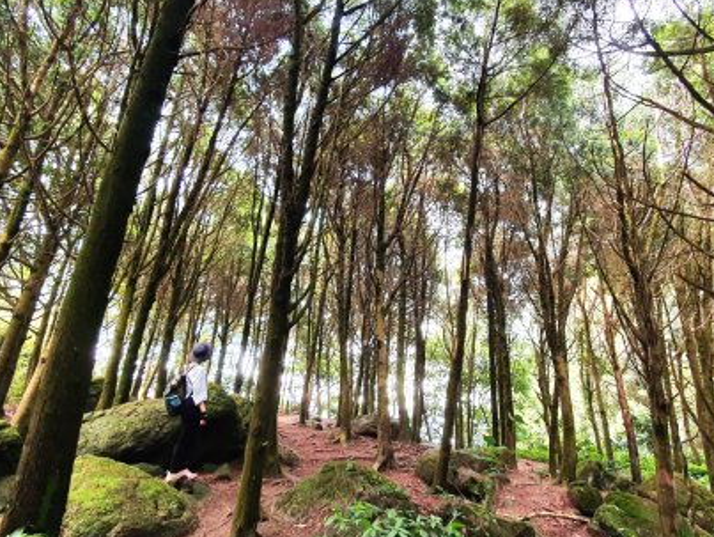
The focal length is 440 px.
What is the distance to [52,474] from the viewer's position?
9.37 ft

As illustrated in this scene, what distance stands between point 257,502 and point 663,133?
26.4 feet

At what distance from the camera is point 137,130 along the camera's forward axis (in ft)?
10.9

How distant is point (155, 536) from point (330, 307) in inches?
537

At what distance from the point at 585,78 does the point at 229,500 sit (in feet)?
28.0

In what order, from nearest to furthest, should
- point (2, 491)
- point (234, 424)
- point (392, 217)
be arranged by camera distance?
point (2, 491), point (234, 424), point (392, 217)

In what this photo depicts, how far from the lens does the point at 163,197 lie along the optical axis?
28.3 feet

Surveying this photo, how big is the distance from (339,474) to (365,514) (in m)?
1.86

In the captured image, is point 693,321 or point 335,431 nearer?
point 693,321

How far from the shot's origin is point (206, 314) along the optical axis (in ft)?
66.3

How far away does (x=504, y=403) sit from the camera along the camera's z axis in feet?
37.8

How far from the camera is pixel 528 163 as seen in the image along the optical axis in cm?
901

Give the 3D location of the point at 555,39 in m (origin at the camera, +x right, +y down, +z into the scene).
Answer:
(3.05, -3.49, 6.60)

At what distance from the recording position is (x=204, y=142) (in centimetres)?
976

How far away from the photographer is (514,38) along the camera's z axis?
713cm

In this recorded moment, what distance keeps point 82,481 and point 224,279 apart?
41.8ft

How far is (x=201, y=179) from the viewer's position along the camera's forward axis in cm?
780

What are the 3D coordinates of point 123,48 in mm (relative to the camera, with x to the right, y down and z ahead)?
(-3560, -3378, 7013)

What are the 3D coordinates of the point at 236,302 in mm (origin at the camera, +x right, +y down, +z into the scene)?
(-5180, 1459, 19784)

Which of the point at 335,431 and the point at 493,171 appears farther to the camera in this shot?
the point at 335,431

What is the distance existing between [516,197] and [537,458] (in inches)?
362

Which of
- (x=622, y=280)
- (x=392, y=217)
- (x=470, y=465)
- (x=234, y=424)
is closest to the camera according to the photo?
(x=622, y=280)

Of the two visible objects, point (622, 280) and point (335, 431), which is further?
point (335, 431)
